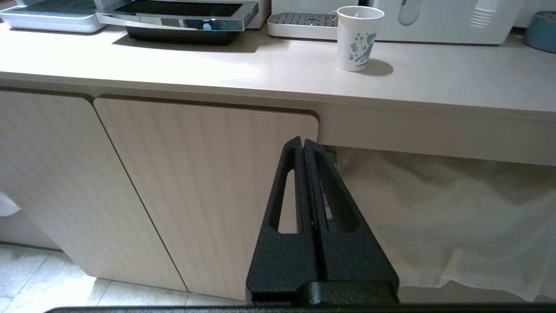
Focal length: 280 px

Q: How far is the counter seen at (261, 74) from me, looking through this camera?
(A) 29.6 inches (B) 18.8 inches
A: (B) 18.8 inches
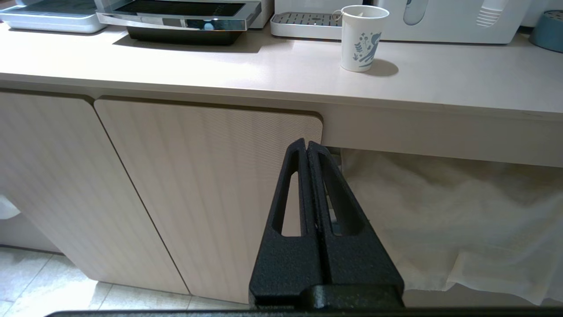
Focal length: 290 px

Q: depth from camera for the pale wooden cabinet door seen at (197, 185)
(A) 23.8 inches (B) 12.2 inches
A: (A) 23.8 inches
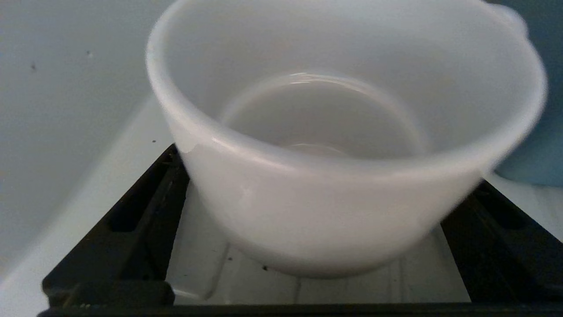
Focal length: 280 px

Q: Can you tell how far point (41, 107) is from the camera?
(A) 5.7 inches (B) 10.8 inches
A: (A) 5.7 inches
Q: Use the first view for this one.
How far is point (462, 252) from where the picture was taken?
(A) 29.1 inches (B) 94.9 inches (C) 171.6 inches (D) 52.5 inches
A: (A) 29.1 inches
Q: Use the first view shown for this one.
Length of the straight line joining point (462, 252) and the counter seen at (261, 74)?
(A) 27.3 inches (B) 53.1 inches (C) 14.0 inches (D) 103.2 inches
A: (A) 27.3 inches
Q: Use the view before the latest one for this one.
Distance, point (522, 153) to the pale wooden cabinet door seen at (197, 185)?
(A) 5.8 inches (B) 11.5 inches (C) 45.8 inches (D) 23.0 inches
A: (D) 23.0 inches
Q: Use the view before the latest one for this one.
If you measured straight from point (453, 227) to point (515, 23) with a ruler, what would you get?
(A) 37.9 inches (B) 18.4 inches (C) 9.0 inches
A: (B) 18.4 inches
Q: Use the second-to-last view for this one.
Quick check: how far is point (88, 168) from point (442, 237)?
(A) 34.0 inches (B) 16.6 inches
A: (A) 34.0 inches
